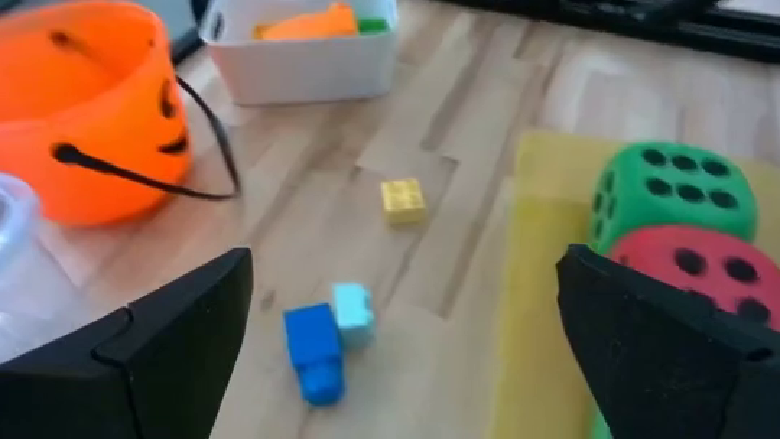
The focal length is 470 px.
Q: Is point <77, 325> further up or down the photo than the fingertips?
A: down
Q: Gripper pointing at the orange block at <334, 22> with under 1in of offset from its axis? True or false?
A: false
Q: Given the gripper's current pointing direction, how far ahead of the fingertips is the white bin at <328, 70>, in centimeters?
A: around 39.3cm
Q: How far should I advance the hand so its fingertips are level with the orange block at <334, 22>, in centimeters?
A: around 41.8cm
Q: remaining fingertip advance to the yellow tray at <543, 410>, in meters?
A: around 0.130m
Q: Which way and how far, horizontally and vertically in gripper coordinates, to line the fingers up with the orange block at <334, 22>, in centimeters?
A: 3.8cm left, then 4.7cm up
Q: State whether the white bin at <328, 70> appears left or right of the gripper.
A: left
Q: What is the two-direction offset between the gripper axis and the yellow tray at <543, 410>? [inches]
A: 4.2in right, then 7.0in down
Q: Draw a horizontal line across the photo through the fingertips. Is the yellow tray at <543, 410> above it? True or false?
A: false
